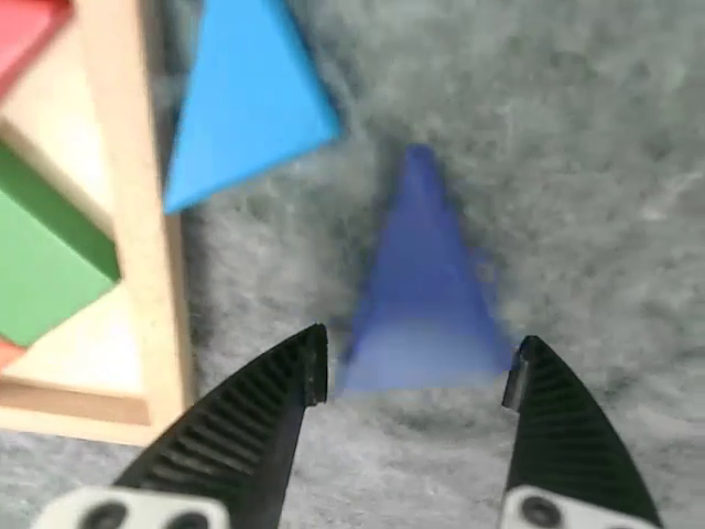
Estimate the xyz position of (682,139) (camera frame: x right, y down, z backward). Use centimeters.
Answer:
(6.2, -2.2, -9.2)

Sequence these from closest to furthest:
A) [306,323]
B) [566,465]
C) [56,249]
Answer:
1. [566,465]
2. [56,249]
3. [306,323]

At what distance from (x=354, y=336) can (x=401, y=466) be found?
0.056 metres

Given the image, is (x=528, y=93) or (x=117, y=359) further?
(x=117, y=359)

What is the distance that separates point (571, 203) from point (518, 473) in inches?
2.09

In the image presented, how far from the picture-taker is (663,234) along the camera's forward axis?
4.08 inches

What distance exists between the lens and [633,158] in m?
0.095

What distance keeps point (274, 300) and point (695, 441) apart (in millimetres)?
122

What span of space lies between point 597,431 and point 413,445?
2.70 inches

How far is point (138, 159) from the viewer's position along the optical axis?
9.1cm

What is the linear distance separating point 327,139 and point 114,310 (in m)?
0.073

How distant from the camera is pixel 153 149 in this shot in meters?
0.089

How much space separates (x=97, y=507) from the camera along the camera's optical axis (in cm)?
7.0

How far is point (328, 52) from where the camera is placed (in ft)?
0.288

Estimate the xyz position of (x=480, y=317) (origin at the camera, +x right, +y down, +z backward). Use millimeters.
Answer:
(30, 13, -111)

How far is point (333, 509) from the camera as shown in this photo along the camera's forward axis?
16.9 centimetres

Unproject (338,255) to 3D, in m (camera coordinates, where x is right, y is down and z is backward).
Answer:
(-0.002, -0.001, -0.112)

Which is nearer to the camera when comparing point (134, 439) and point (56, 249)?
point (56, 249)

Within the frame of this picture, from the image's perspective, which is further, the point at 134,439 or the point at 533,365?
the point at 134,439

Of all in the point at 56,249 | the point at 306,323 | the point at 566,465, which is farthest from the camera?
the point at 306,323

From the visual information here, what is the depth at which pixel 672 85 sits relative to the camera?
8.7cm

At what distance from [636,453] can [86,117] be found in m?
0.161

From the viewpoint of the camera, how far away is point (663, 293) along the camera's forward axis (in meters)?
0.112
